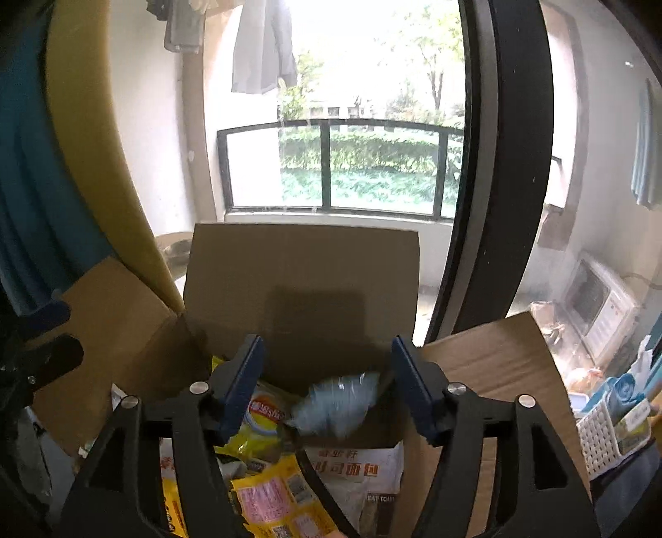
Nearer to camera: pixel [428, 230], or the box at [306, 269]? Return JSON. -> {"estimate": "box at [306, 269]"}
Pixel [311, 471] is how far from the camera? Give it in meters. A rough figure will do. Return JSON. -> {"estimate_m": 0.16}
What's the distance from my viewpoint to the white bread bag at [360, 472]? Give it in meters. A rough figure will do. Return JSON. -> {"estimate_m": 0.16}
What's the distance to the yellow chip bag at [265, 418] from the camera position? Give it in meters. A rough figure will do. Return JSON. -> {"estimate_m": 0.22}
